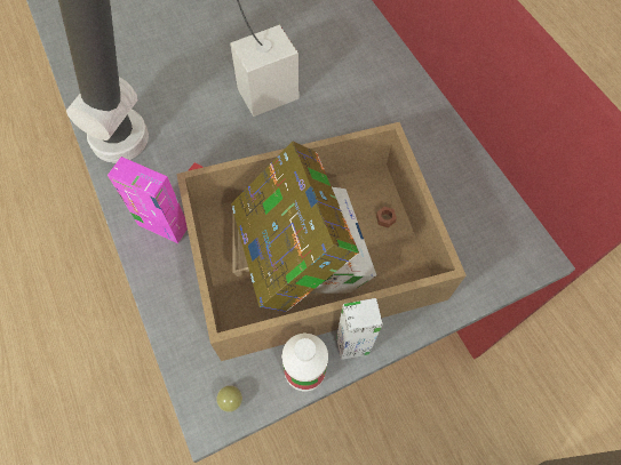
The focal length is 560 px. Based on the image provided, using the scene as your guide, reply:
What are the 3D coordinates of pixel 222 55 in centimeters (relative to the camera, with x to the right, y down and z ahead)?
(-19.3, -38.8, 120.4)

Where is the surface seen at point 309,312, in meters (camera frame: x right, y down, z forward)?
(-0.002, 0.119, 0.837)

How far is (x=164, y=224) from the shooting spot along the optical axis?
95.0 cm

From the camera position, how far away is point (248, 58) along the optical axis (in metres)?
1.022

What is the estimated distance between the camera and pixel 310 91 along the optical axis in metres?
1.163

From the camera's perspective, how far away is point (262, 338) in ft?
2.851

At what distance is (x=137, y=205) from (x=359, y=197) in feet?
1.325

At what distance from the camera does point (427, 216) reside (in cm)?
93.2

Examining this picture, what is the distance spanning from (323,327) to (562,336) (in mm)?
1038

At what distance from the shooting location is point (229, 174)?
960mm

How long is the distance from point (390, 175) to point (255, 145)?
0.895 feet

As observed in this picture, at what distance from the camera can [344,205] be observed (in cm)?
97.2

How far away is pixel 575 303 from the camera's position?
1693 millimetres

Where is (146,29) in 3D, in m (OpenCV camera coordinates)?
(-0.369, -0.460, 1.236)

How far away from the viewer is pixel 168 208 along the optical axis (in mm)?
914

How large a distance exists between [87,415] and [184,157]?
87.5 centimetres

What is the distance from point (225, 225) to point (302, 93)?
0.341 m

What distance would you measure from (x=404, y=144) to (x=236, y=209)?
1.020ft
